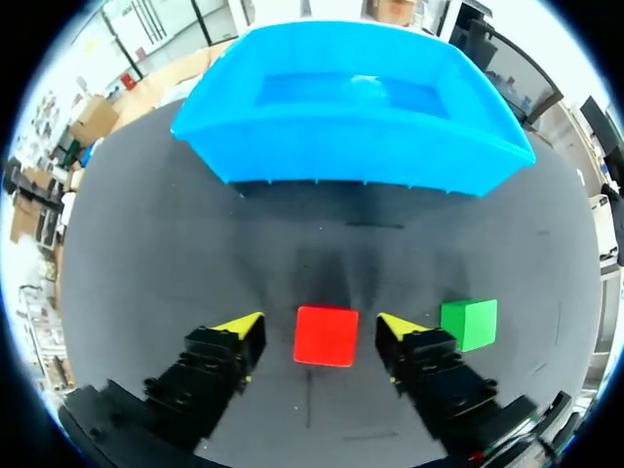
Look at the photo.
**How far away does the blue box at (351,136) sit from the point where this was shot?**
9.4 centimetres

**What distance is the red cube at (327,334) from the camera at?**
9.2 centimetres

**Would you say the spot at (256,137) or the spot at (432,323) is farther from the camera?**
the spot at (432,323)

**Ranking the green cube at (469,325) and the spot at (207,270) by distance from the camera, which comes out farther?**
the spot at (207,270)

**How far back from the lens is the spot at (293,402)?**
10.6 centimetres

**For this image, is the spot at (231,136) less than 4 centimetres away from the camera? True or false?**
false

